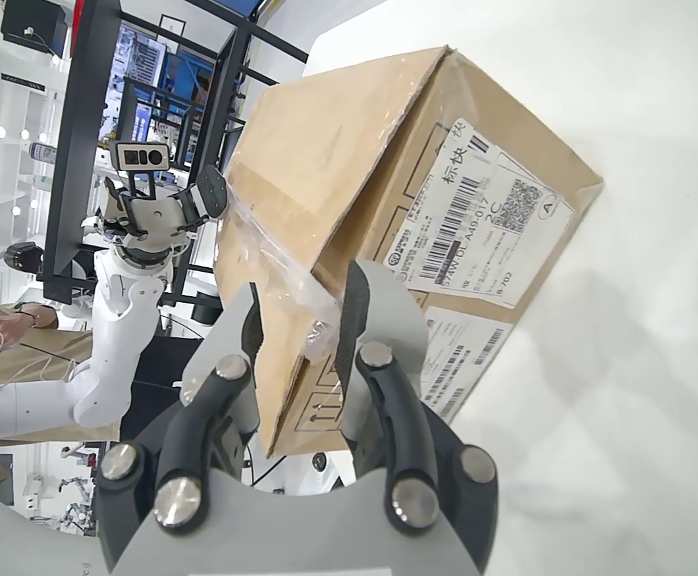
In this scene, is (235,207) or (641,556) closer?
(641,556)

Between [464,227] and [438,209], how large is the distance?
0.02m

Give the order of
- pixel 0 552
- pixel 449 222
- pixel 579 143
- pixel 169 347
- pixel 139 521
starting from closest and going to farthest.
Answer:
pixel 139 521 → pixel 449 222 → pixel 579 143 → pixel 0 552 → pixel 169 347

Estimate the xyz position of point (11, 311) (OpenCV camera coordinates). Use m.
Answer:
(-0.970, 0.074, 0.796)

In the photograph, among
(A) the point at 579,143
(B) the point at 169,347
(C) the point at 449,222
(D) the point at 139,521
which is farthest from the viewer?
(B) the point at 169,347

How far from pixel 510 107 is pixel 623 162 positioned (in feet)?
0.37

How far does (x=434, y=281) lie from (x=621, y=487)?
0.525 feet

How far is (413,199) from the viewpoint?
16.0cm

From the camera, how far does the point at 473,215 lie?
7.26 inches

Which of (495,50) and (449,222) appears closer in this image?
(449,222)

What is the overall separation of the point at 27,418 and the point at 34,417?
10 millimetres

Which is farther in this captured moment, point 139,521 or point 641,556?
point 641,556

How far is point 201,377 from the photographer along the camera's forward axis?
8.1 cm

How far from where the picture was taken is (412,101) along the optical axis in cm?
14.0

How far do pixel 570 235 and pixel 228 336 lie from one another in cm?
24.2

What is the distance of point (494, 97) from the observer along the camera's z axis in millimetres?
152

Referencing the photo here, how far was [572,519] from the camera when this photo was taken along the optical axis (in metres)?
0.21

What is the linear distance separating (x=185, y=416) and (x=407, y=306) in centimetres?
6.9

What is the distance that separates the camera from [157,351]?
95.8 centimetres

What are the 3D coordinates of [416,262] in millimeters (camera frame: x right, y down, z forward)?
(37, -12, 183)

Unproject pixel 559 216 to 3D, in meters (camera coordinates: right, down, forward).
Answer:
(0.139, -0.046, 0.221)

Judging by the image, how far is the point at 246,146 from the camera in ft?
1.16

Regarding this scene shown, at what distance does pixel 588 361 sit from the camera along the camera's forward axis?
21.9cm
